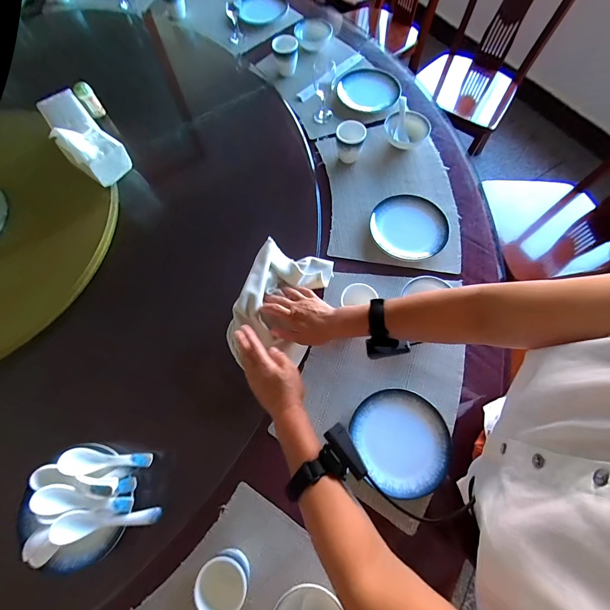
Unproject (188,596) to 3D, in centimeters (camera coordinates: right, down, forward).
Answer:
(-18.7, 46.8, 49.8)

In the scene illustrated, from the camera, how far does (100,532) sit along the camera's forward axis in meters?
0.489

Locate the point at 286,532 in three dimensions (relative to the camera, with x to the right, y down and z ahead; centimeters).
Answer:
(-3.0, 38.0, 51.9)

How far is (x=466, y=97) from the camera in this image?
159.5 cm

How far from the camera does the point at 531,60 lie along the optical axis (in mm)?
1625

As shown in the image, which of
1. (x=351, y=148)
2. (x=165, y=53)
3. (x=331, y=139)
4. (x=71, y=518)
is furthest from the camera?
(x=165, y=53)

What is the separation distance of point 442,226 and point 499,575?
0.641m

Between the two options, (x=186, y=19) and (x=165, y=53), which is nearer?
(x=186, y=19)

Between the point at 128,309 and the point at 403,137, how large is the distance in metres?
0.840

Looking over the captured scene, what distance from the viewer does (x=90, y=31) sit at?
120.1 centimetres

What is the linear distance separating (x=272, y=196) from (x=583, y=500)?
843mm

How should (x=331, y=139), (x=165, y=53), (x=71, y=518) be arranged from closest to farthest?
(x=71, y=518), (x=331, y=139), (x=165, y=53)

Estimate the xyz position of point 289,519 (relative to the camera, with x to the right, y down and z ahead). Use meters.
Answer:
(-0.026, 0.364, 0.526)

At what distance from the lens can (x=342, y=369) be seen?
0.618 meters

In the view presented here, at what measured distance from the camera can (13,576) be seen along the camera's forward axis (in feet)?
1.746

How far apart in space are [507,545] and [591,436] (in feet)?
0.349

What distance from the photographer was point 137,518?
49.2 centimetres

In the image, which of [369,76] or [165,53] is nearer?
[369,76]

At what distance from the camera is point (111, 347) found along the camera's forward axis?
0.793m

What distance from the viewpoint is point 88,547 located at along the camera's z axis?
1.583 ft

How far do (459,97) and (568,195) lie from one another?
78.6 centimetres

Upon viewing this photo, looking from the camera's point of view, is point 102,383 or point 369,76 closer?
point 102,383

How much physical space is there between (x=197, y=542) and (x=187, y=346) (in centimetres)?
46.9
